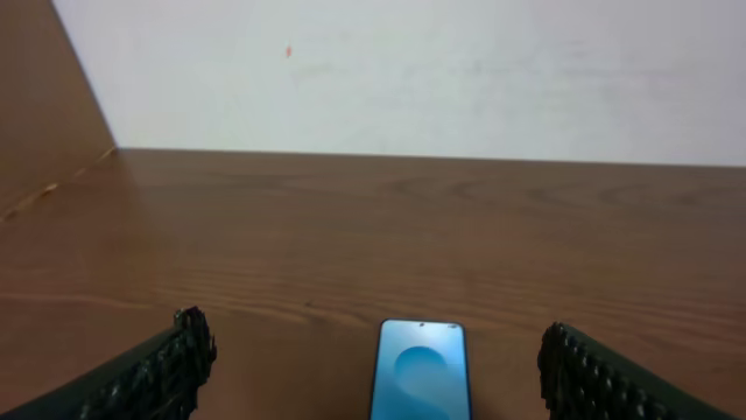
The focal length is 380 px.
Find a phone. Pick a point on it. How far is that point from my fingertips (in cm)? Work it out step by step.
Where the fingertips would meet: pixel (371, 344), depth ≈ 9.5 cm
Phone: pixel (421, 378), depth ≈ 30.4 cm
Forward = object depth − fingertip depth = 30.4 − 9.5 = 20.9 cm
Right of the fingertips ≈ 3.8 cm
Down from the fingertips ≈ 10.2 cm
Distance = √(forward² + right² + down²) = √(20.9² + 3.8² + 10.2²) = 23.6 cm
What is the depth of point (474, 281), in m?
0.401
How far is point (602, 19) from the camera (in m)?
0.502
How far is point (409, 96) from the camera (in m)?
0.584
